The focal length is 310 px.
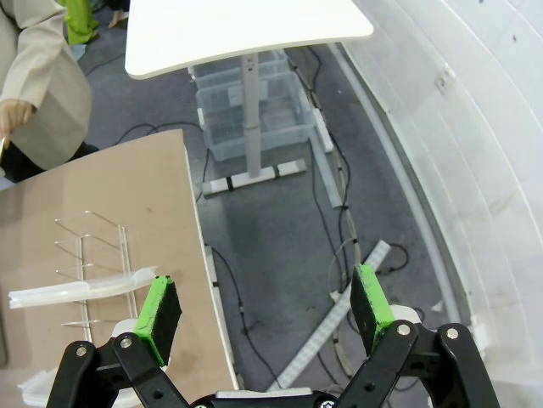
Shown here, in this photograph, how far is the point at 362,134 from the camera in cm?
160.4

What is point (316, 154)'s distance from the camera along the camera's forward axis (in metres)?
1.54

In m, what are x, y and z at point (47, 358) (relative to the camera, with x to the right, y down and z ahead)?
(-0.379, 0.250, 0.376)

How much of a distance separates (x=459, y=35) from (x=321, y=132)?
0.83 m

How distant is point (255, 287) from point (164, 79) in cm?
131.5

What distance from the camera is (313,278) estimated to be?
4.371 ft

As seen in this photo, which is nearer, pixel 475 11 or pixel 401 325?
pixel 401 325

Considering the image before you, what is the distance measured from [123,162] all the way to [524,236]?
123.0 centimetres

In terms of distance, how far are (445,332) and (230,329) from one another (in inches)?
50.35

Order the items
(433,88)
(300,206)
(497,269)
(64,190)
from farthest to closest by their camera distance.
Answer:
(300,206) → (433,88) → (497,269) → (64,190)

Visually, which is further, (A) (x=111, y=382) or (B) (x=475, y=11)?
(B) (x=475, y=11)

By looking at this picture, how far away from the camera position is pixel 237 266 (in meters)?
1.35

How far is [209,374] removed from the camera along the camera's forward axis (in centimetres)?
38.8

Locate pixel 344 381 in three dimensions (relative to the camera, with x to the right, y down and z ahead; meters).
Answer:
(0.309, 0.737, 1.165)

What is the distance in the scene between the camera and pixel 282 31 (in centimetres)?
63.0

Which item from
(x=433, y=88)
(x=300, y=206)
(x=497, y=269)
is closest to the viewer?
(x=497, y=269)

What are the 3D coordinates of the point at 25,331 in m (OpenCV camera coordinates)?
(-0.435, 0.215, 0.387)

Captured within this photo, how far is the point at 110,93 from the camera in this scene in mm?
1640

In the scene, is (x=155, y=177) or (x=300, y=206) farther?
(x=300, y=206)

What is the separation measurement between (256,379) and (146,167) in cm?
105.5

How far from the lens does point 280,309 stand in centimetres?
128.4

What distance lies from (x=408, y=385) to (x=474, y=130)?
1132mm

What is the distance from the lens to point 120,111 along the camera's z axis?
5.211 feet
